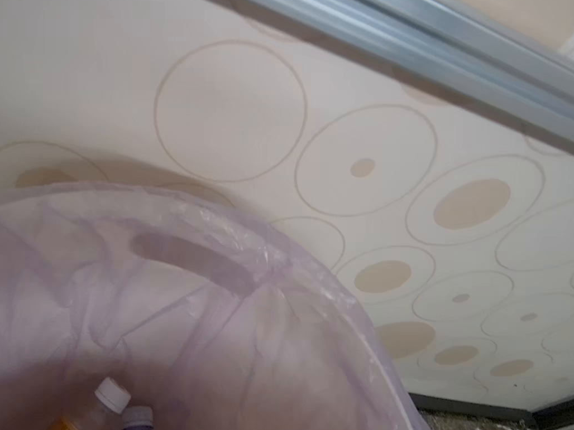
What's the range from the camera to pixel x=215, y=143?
That's 273mm.
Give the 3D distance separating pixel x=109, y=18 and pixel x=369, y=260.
About 307mm apart.
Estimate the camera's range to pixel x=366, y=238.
About 377mm from the camera.
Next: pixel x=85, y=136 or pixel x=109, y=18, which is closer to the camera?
Looks like pixel x=109, y=18.
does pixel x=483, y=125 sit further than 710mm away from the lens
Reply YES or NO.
NO
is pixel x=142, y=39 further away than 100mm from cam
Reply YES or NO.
YES
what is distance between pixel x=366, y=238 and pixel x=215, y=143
Around 177mm, point to point.
